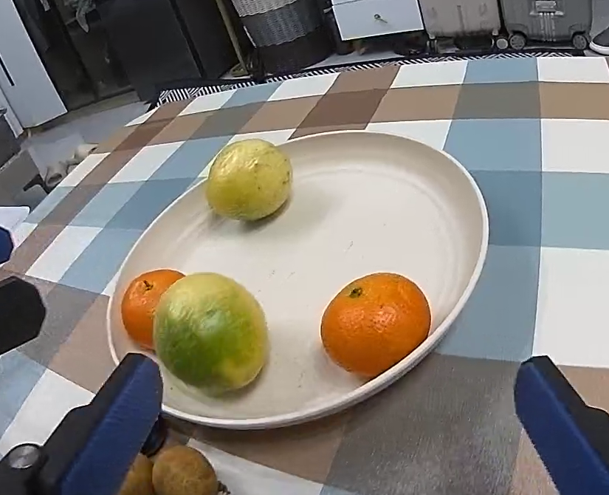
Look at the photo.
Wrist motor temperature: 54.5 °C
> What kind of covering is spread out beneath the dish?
It's a checked tablecloth in blue, brown and white.
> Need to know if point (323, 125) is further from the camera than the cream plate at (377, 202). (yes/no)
yes
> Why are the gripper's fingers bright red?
They aren't red; they're blue and black.
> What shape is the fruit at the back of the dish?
Roughly round
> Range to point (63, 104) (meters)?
around 2.96m
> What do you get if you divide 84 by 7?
12
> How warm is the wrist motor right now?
54.5 °C
